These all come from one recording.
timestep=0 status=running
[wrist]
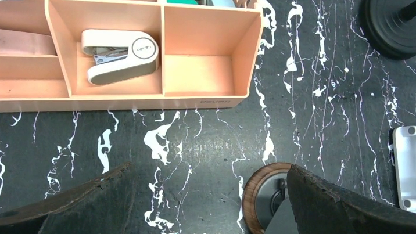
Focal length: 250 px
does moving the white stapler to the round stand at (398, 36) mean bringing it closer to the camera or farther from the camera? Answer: Farther.
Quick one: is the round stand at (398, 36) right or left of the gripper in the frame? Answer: Right.
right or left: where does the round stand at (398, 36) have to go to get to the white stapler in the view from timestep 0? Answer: Left.
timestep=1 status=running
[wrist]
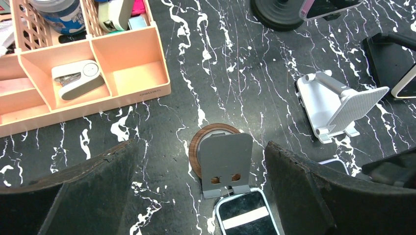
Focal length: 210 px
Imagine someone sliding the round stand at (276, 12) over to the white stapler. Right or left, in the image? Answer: Left.
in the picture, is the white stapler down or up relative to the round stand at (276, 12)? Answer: Down.
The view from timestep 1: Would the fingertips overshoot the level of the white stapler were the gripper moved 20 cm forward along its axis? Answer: Yes.
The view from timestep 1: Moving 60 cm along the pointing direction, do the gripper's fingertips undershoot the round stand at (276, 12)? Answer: No.
